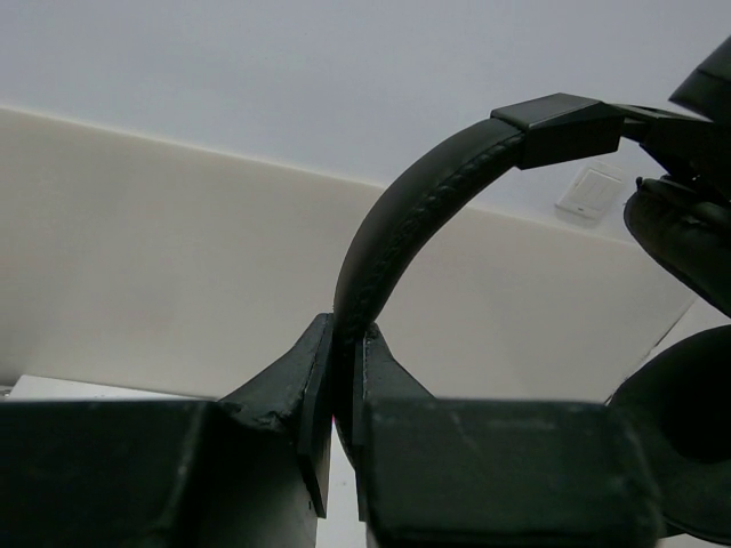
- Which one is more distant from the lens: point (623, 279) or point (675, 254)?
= point (623, 279)
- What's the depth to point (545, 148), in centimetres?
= 11.3
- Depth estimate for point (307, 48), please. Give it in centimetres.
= 53.3
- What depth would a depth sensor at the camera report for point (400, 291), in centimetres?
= 74.6
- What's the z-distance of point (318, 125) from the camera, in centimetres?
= 58.5
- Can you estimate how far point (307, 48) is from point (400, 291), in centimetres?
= 38.7
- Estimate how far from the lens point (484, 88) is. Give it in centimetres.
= 58.2
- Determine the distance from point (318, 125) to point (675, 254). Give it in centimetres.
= 51.6
